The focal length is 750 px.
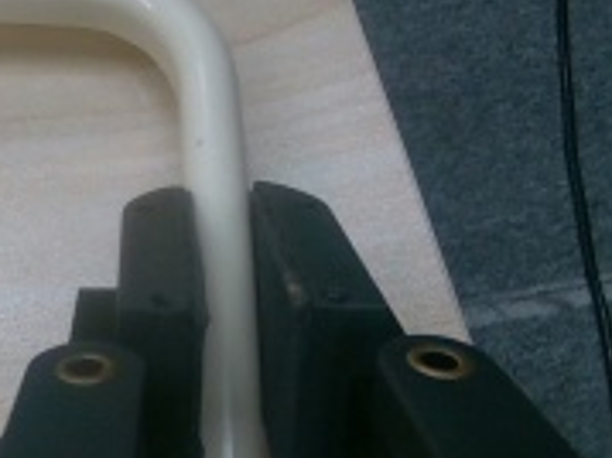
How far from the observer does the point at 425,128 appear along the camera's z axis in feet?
2.765

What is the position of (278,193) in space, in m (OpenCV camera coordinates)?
(-0.004, -0.005, 0.098)

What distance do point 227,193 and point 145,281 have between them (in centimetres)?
2.2

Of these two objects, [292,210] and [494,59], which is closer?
[292,210]

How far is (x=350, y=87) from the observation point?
13.5 centimetres

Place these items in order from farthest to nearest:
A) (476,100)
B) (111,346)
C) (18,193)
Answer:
(476,100), (18,193), (111,346)

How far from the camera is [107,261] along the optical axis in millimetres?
120

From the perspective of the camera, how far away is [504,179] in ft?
2.730

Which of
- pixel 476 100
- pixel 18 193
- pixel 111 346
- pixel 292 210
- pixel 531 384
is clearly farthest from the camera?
pixel 476 100

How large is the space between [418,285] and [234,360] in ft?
0.149

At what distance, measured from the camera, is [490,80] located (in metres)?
0.872

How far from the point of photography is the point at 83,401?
6.3 cm

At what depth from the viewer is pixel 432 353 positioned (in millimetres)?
75

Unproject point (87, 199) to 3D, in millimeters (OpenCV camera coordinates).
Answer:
(-37, -5, 123)

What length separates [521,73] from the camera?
2.881 ft

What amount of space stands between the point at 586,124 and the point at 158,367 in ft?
2.813

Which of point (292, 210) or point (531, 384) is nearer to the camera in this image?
point (292, 210)

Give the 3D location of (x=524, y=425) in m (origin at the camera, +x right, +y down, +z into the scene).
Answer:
(0.017, 0.016, 0.067)

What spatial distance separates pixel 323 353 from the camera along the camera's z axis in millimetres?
77

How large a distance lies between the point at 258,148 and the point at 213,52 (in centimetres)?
2.0

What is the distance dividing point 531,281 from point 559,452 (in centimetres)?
76.0

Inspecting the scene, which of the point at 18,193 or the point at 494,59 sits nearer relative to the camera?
the point at 18,193
